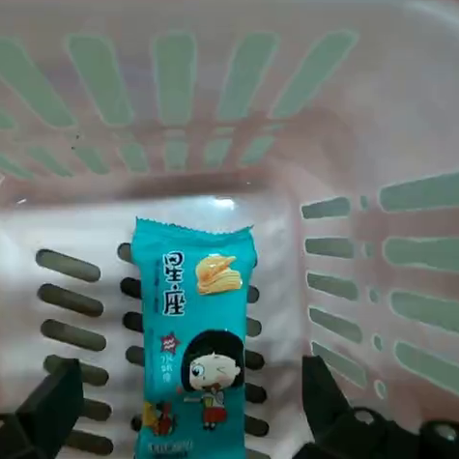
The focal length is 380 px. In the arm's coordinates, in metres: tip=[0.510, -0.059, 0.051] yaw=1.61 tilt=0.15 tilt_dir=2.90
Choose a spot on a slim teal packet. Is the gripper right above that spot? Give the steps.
Slim teal packet: pixel (193, 344)
Where the gripper would land: (195, 355)
Gap right in the picture ≈ -0.001 m
Gap up in the picture ≈ 0.005 m
Picture right, in the arm's axes = (cos(yaw), sin(yaw)) = (cos(1.61), sin(1.61)) = (-0.039, 0.999)
Picture up, in the arm's axes = (-sin(yaw), cos(yaw)) = (-0.999, -0.039)
Move = gap right * picture right + gap up * picture up = -0.001 * (-0.039, 0.999) + 0.005 * (-0.999, -0.039) = (-0.005, -0.001) m
Goal = tip + move = (0.510, -0.059) + (-0.005, -0.001) = (0.505, -0.060) m
Distance to move = sqrt((-0.005)^2 + (-0.001)^2) = 0.005 m
Lined up (within 0.02 m)? 0.005 < 0.02, so yes
